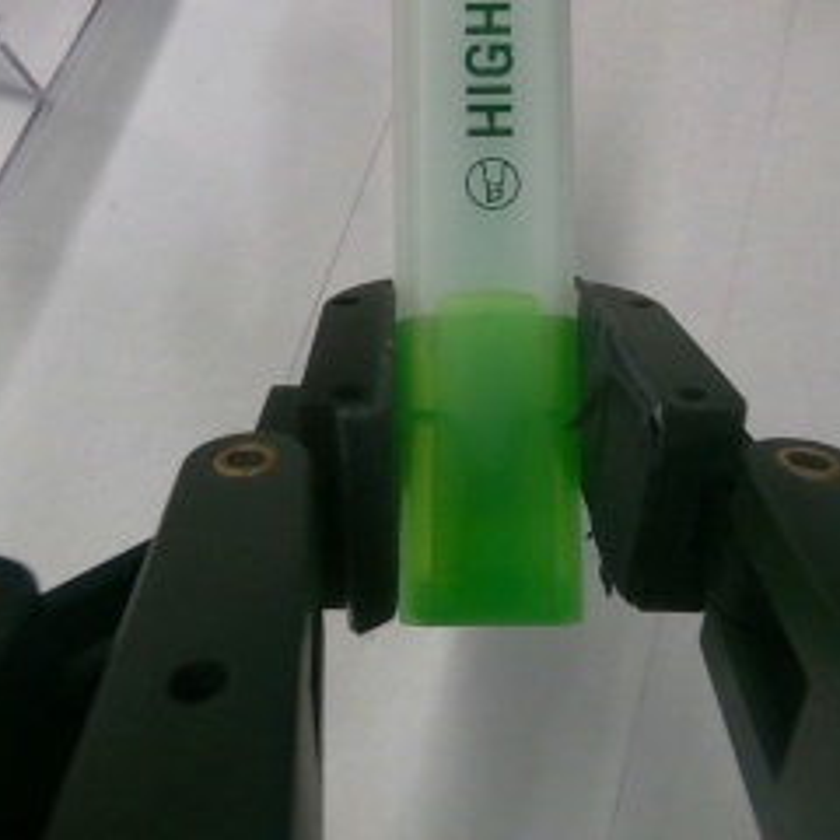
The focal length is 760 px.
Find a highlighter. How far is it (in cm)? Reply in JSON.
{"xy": [488, 351], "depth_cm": 9.1}
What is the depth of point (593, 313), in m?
0.097
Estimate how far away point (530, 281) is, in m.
0.093
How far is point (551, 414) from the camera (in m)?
0.092
